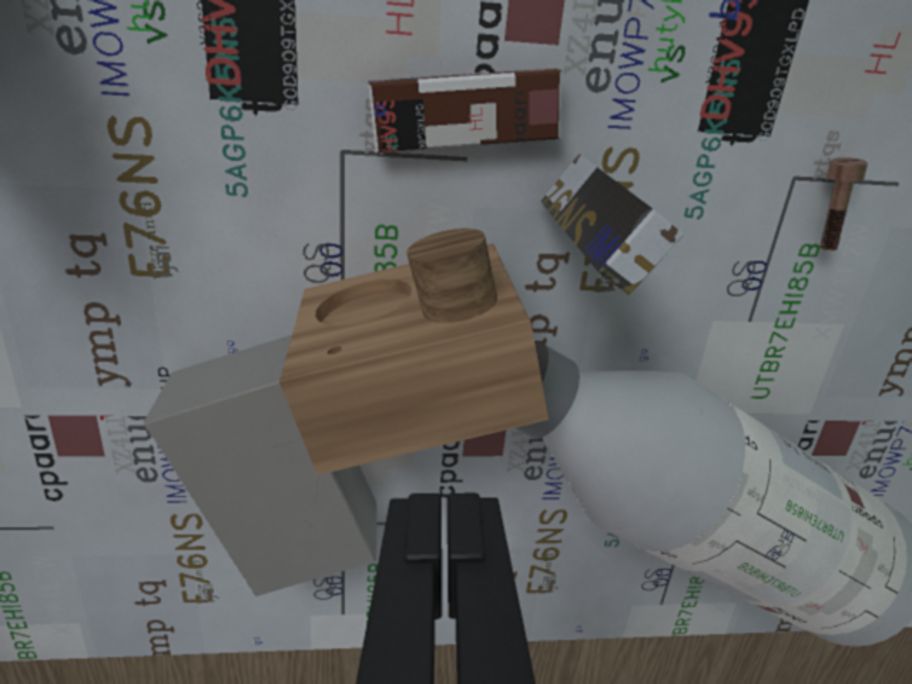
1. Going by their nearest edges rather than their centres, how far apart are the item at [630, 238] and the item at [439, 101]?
11 millimetres.
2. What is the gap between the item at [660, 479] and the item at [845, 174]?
64 millimetres.
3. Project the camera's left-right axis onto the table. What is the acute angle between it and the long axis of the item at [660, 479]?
35°.
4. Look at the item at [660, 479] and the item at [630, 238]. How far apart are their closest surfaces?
34 millimetres.
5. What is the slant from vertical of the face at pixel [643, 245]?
90°.
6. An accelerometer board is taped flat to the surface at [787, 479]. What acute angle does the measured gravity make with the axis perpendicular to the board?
51°.
